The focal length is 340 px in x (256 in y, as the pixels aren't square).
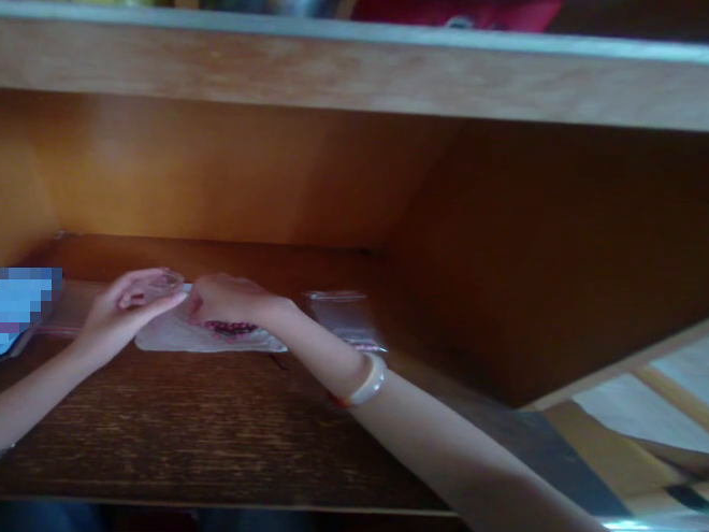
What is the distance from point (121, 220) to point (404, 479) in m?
0.53

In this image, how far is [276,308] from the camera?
1.004 ft

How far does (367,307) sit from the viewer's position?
471 mm

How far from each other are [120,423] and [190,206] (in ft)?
1.29

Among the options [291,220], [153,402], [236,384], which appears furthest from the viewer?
[291,220]

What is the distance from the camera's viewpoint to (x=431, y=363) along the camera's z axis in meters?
0.44

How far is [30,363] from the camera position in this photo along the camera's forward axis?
0.23m

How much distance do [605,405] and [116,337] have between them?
0.59 meters

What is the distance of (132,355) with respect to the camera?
0.984 ft

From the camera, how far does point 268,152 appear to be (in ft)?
1.52

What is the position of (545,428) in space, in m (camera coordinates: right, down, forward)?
(0.158, 0.198, 0.413)

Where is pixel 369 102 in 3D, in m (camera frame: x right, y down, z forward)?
(0.004, -0.076, 0.134)

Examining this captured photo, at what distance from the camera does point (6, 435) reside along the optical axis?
17.2cm

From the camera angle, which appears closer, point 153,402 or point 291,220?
point 153,402

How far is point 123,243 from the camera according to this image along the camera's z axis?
0.49 metres

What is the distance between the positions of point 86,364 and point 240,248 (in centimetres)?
38.7

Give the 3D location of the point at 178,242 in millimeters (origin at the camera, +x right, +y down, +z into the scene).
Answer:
(-286, -56, 534)

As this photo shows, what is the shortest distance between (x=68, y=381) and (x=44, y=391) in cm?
2.1

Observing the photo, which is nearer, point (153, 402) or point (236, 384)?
point (153, 402)

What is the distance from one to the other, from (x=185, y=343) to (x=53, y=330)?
0.484 feet

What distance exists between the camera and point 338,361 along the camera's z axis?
29.6cm

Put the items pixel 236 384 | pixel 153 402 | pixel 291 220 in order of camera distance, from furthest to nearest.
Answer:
pixel 291 220 → pixel 236 384 → pixel 153 402
